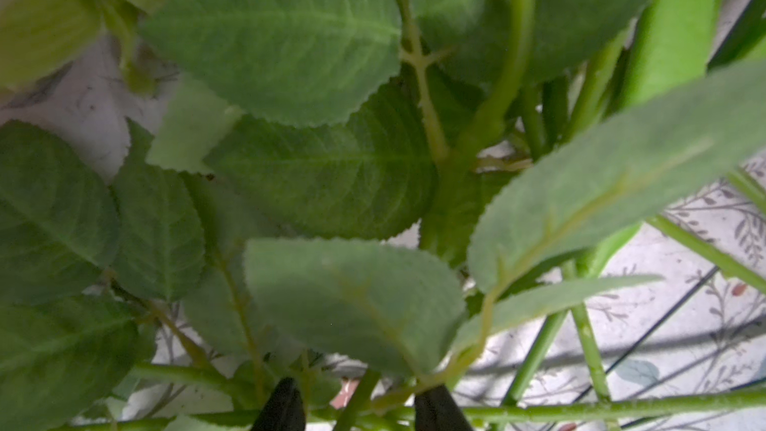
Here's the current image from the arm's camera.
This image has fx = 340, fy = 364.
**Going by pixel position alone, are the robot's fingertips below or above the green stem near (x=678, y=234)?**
below

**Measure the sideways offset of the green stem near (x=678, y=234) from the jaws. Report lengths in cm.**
right: 11.6 centimetres

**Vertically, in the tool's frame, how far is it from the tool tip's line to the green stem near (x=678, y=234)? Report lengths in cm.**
up: 2.3 centimetres

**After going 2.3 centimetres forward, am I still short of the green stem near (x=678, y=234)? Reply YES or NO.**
YES

